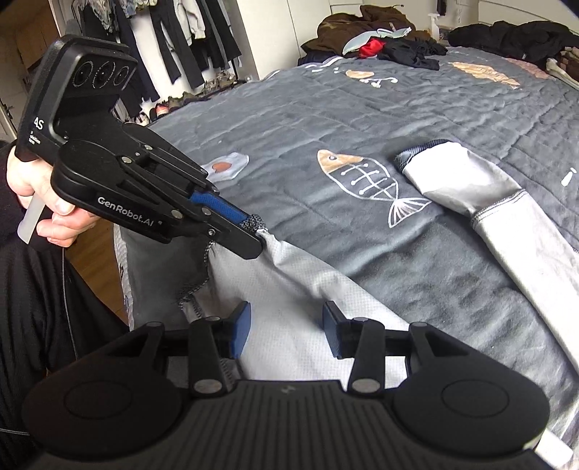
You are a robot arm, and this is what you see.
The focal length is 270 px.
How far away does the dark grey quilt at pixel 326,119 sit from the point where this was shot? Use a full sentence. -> Relative to the camera, the dark grey quilt at pixel 326,119 sits at a depth of 0.358 m.
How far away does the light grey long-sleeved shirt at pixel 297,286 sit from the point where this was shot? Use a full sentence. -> Relative to the camera, the light grey long-sleeved shirt at pixel 297,286 sits at a depth of 0.151 m.
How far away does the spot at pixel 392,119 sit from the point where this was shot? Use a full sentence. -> Relative to the camera, the spot at pixel 392,119 sits at a depth of 0.333 m.
